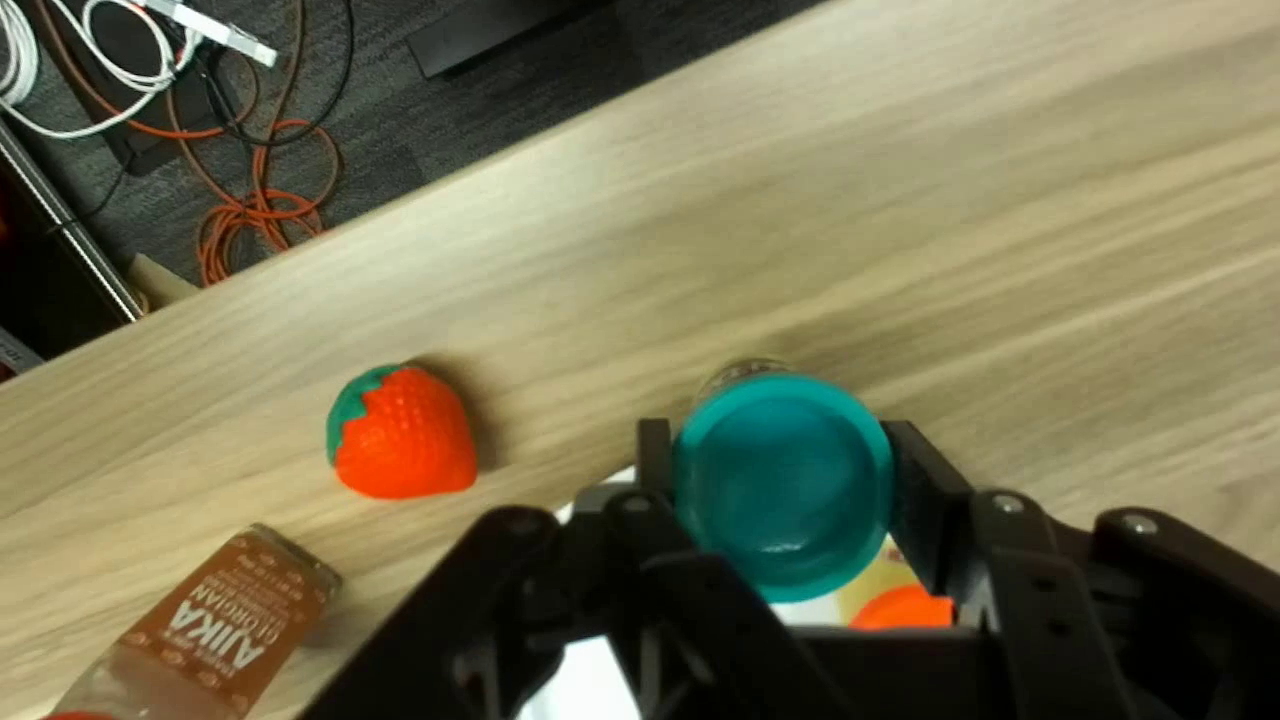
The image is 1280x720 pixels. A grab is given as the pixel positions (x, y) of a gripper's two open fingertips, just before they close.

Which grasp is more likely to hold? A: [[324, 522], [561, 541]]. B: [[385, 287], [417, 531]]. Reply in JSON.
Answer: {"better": "B", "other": "misses"}

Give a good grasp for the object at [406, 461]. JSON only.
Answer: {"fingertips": [[339, 347], [505, 488]]}

